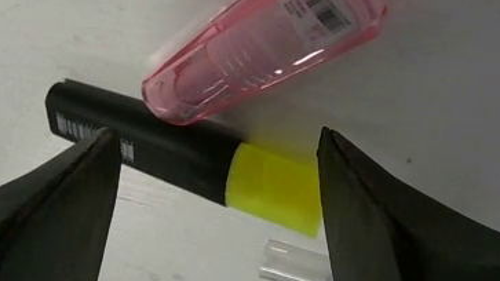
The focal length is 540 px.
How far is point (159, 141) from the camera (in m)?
0.181
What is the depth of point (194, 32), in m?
0.165
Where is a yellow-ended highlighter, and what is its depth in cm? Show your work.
Pixel: (200, 157)
Endpoints: (174, 185), (197, 122)
Size in pixels = √((197 - 174)² + (185 - 122)²) = 67 px
Actual size ≈ 2.4 cm
Depth = focal length × actual size / size in pixels = 540 × 2.4 / 67 = 19.3 cm
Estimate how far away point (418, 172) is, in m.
0.165
